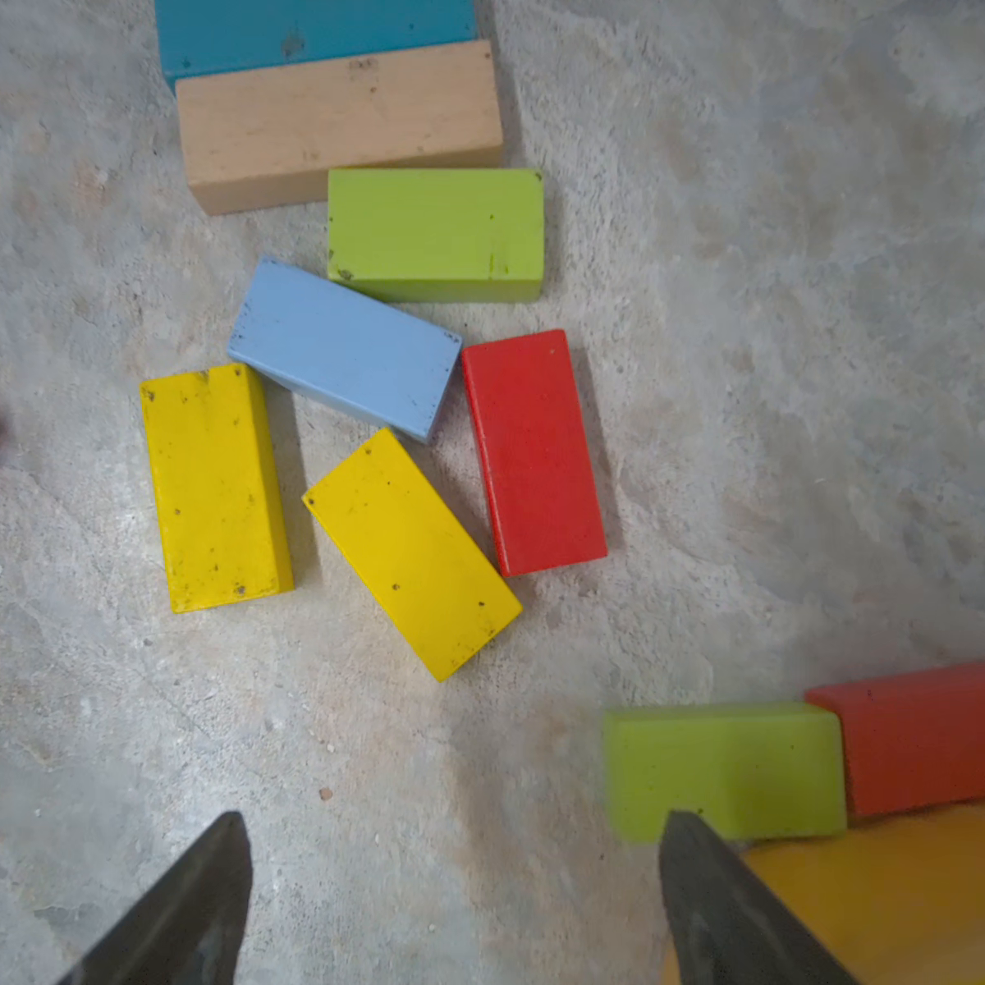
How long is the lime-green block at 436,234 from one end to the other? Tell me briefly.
About 6.1 cm.
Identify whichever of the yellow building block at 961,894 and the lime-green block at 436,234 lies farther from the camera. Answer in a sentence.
The lime-green block is further away.
